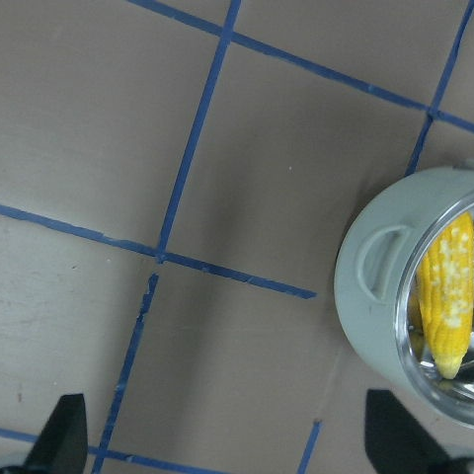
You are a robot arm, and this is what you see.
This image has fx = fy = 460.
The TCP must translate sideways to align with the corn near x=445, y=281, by 0.233 m to the right.
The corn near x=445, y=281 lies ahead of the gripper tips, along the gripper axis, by 0.278 m.
